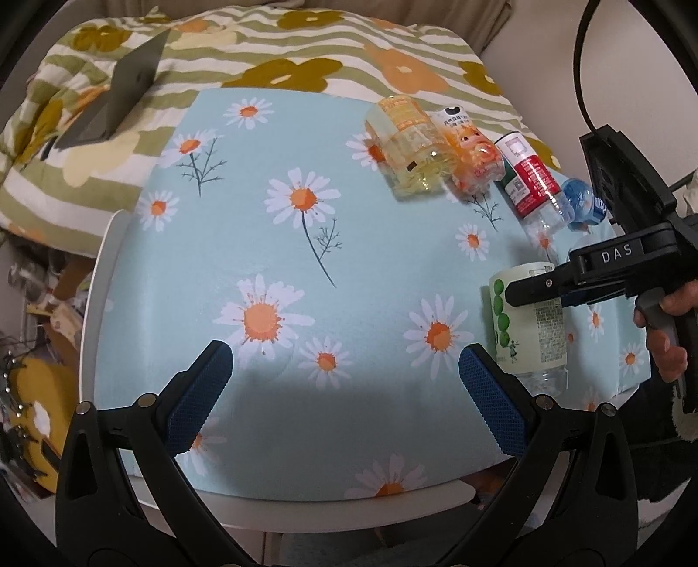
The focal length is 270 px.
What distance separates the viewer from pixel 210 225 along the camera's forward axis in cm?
18.8

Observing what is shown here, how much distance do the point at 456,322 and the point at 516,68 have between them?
1323mm

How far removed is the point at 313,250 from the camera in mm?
200

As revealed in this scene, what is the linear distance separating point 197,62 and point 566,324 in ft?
3.274

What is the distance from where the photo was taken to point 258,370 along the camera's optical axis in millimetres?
161

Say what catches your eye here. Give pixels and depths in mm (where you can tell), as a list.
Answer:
- grey laptop (118, 95)
- cloth (305, 261): 195 mm
- striped floral quilt (305, 47): 597 mm

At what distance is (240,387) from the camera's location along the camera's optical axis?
0.154 m

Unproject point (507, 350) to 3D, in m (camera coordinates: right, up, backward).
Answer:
(0.126, -0.065, -0.178)

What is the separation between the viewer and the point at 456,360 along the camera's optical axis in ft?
0.632

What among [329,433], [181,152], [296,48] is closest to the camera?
[329,433]

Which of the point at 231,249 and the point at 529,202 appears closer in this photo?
the point at 231,249

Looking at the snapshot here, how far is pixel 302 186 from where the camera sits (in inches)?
8.58

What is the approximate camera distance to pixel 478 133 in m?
0.219

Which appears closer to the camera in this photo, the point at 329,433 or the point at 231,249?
the point at 329,433

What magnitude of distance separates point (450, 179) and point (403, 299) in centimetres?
15.0

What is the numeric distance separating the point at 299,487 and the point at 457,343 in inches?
6.41

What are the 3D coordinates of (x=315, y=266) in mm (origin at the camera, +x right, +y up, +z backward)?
(-23, 1, -196)

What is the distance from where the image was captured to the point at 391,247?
8.48 inches
